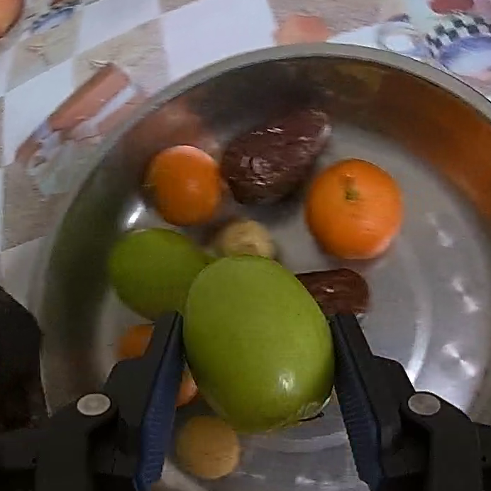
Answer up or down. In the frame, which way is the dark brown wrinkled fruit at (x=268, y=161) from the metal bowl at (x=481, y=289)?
up

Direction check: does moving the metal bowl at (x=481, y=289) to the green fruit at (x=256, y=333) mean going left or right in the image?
left

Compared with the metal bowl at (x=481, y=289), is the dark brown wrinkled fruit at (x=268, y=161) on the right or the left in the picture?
left

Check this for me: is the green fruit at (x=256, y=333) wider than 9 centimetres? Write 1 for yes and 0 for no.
0

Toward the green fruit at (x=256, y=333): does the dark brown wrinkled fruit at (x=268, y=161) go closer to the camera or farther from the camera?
closer

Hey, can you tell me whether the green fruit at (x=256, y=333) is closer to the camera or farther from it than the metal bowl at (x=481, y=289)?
closer

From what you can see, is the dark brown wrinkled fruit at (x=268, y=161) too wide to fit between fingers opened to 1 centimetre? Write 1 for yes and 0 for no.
1

